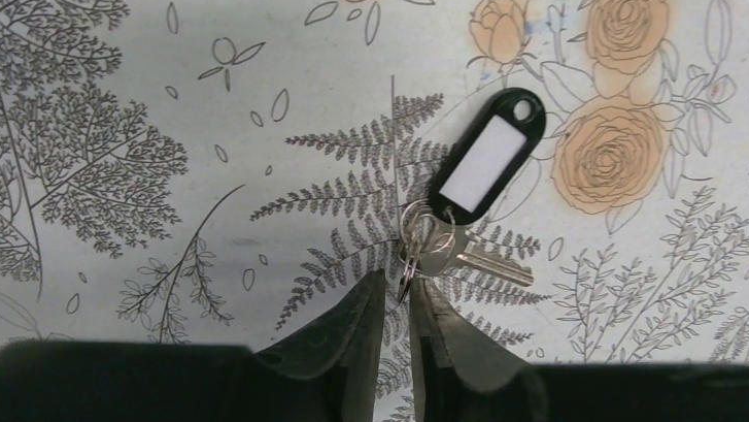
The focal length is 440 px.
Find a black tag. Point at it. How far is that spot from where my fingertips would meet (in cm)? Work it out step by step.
Where the fingertips would meet: at (393, 287), depth ≈ 14.9 cm
Black tag: at (496, 144), depth ≈ 14.1 cm
Forward = object depth - fingertip depth = 14.1 - 14.9 = -0.8 cm
Right of the fingertips ≈ 3.3 cm
Down from the fingertips ≈ -4.6 cm
Straight-line distance = √(forward² + right² + down²) = √((-0.8)² + 3.3² + (-4.6)²) = 5.7 cm
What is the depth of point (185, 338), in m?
0.159
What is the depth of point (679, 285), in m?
0.173
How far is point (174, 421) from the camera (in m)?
0.031
